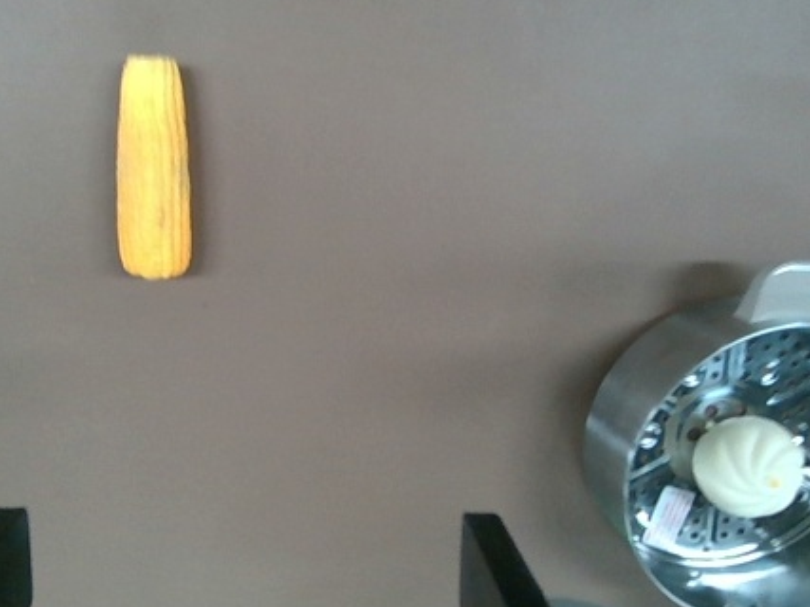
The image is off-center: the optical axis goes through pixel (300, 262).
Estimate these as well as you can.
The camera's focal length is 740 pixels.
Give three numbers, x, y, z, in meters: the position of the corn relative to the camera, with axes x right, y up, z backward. (-0.101, 0.065, -0.493)
